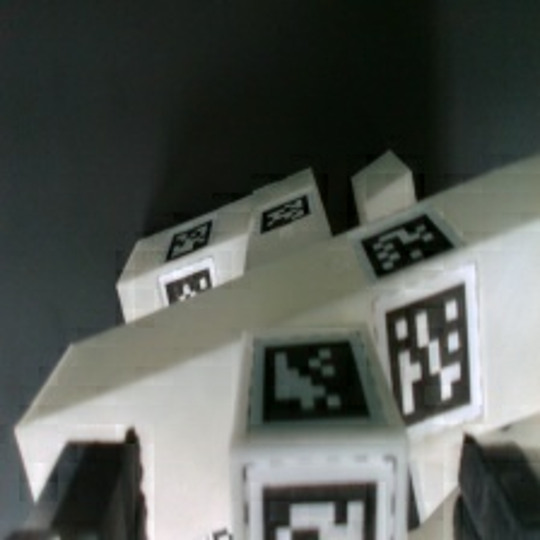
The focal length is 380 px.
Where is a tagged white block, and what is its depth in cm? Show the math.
Location: (321, 442)
Edge pixels: (237, 435), (403, 435)
Size in the image = 403 - 237 = 166 px
Real size: about 3.1 cm
Depth = focal length * real size / size in the image = 380 * 3.1 / 166 = 7.1 cm
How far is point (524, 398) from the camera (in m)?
0.108
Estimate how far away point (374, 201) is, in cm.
15.9
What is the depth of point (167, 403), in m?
0.106
